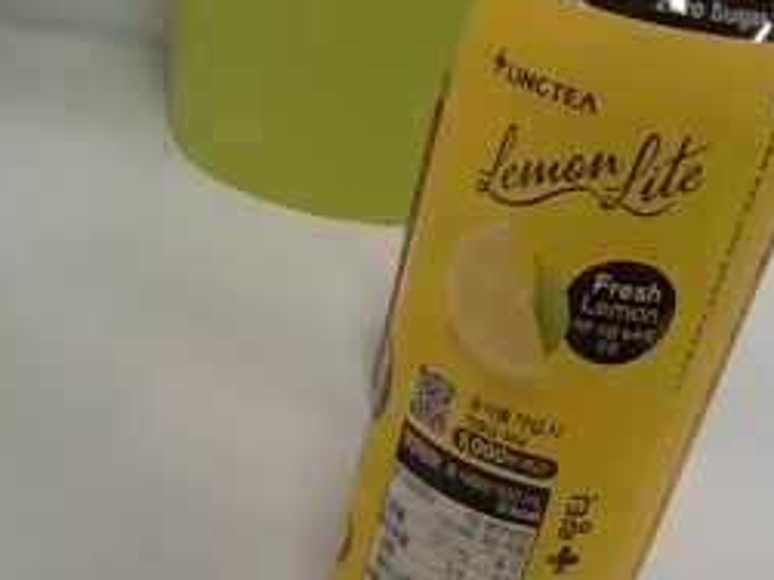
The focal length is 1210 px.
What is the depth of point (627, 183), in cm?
18.7
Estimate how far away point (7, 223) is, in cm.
43.9
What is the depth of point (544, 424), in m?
0.211
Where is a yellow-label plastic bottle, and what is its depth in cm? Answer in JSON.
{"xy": [612, 158], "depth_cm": 18.6}
